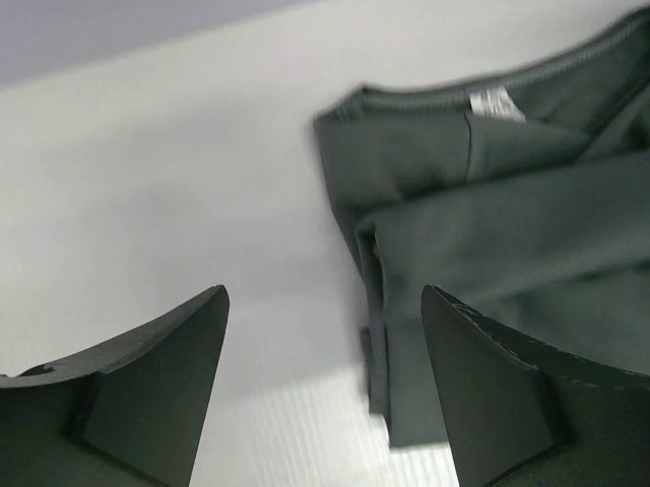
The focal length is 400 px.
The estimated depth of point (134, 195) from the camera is 20.8 cm.
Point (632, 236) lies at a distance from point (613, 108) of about 8.4 cm.
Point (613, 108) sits 20.5 cm from the camera.
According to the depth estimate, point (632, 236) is 16.5 cm from the camera.
